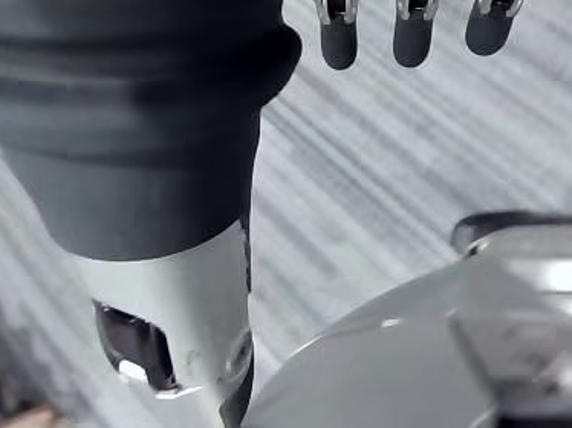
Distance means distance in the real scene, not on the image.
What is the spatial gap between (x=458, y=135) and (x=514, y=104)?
7.5cm

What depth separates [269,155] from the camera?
715 mm

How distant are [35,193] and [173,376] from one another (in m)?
0.038

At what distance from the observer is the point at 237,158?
7.1cm

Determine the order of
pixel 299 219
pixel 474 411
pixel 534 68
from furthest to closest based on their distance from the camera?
1. pixel 299 219
2. pixel 534 68
3. pixel 474 411

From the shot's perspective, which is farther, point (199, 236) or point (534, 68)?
point (534, 68)

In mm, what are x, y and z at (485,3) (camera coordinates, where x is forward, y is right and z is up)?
(144, 68, 72)

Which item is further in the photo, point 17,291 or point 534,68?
point 17,291

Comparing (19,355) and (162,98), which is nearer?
(162,98)

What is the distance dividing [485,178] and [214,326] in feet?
1.714

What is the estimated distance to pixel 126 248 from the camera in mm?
71

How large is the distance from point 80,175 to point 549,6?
575mm

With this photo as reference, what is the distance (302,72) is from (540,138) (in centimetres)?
34.1

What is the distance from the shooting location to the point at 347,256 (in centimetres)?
67.2

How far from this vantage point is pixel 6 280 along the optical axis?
1020mm

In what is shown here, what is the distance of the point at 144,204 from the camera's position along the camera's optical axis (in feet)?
0.218

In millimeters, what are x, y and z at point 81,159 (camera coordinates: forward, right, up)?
(62, -26, 7)

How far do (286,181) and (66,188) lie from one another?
0.645m

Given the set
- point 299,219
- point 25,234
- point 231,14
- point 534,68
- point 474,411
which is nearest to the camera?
point 231,14

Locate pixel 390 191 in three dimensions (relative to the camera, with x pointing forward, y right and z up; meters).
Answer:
(0.607, 0.142, 0.030)

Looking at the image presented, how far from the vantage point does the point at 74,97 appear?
5.8 cm

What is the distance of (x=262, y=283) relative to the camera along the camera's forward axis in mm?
744

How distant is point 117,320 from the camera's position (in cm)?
8.0
